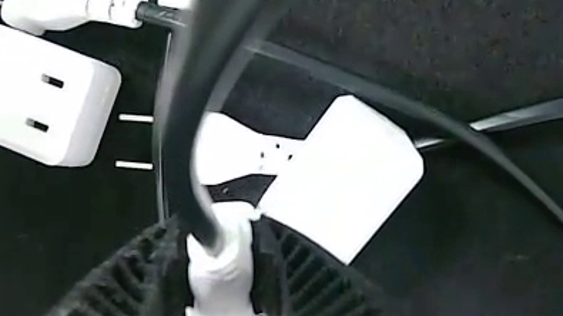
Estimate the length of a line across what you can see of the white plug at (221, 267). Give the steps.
Physical span ≈ 1.2 cm
Endpoints: (187, 267), (252, 267)
Apparent span = 252 − 187 = 65 px
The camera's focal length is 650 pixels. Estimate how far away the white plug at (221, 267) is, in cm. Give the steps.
Depth = focal length × physical span ÷ apparent span = 650 × 1.2 ÷ 65 = 12.0 cm
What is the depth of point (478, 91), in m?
0.167
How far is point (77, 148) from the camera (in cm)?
16.4
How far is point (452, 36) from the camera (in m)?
0.169
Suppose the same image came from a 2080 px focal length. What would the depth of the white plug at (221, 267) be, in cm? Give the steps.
Depth = focal length × physical span ÷ apparent span = 2080 × 1.2 ÷ 65 = 38.4 cm
